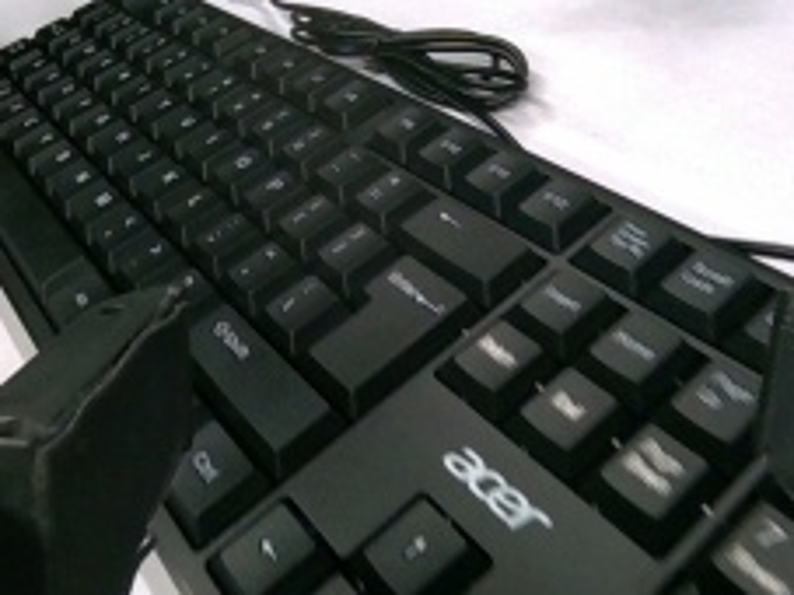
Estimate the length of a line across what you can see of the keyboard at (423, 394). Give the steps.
Real size: about 12.8 cm
Edge pixels: (158, 551), (698, 234)
Apparent size = sqrt((698 - 158)^2 + (551 - 234)^2) = 626 px
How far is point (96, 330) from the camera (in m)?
0.07
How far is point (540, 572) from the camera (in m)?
0.12
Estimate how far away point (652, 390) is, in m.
0.14
